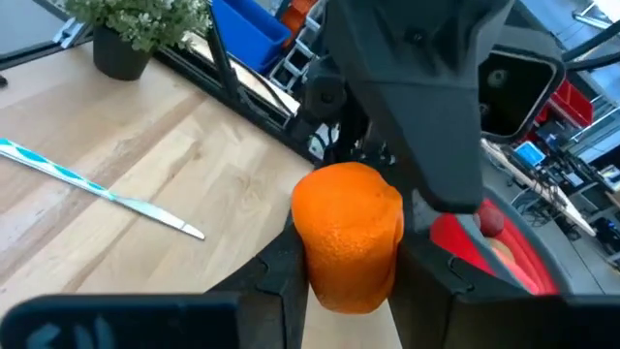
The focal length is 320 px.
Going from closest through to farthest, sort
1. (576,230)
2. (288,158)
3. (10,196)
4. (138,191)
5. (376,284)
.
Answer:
(376,284), (10,196), (138,191), (288,158), (576,230)

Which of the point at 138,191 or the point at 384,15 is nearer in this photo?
the point at 384,15

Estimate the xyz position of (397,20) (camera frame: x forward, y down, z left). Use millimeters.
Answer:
(98, -49, -28)

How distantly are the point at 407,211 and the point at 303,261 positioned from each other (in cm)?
6.8

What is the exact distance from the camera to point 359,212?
0.259ft

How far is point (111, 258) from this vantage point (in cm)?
31.4

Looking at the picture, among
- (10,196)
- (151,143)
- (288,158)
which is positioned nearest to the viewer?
(10,196)

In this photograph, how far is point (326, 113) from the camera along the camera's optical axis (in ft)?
0.515

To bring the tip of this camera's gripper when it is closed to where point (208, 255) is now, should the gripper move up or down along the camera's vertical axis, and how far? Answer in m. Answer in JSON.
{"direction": "down", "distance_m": 0.078}

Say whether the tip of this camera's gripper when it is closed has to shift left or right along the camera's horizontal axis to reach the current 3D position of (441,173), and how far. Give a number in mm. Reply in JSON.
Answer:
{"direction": "right", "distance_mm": 20}

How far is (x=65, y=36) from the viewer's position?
17.91 inches

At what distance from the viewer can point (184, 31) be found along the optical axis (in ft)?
1.385

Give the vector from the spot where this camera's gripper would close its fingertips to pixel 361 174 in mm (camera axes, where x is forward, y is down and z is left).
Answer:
(-20, -19, -4)

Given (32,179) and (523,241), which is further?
(523,241)

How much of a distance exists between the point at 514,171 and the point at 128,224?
2472 mm

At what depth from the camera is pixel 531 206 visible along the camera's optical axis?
8.552 feet

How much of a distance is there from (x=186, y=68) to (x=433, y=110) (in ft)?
1.856

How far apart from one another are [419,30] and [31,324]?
11.3 cm

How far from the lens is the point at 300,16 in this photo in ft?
7.922

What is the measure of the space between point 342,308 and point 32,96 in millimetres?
468

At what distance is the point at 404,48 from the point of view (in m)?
0.094

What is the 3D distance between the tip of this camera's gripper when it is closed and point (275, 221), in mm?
375

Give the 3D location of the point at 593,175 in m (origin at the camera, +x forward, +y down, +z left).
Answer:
(4.394, 0.001, -4.016)

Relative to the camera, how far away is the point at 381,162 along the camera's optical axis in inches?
6.25

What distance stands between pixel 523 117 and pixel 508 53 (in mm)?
33

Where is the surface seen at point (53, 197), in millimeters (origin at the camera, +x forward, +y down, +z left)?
(318, 22, 264)
